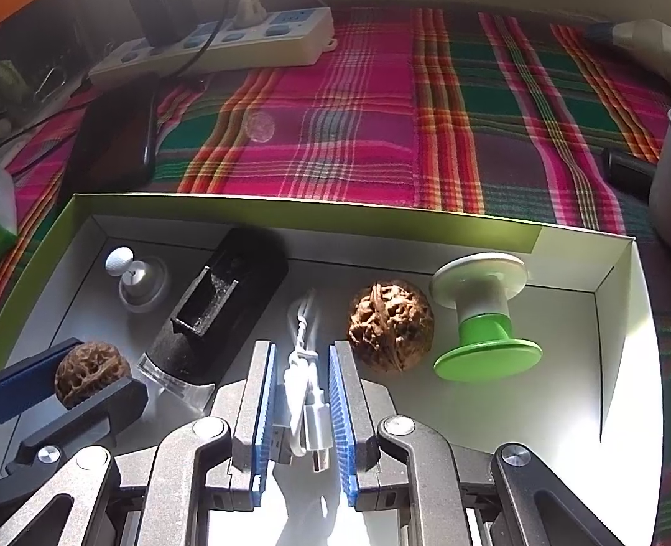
Query: Tell me how far into the scene point (512, 122) sits, measured from the camera. Round it. Spell it out.
Result: Nineteen centimetres
Query: For this image, determine the depth of point (537, 503). Round it. Spell it out.
Result: Six centimetres
Query: Tell which is farther away: point (343, 253) or point (434, 204).
Result: Point (434, 204)
Query: How far does point (559, 215) lie from the point of view of this shot? Round it. Spell it out.
Result: Fifteen centimetres
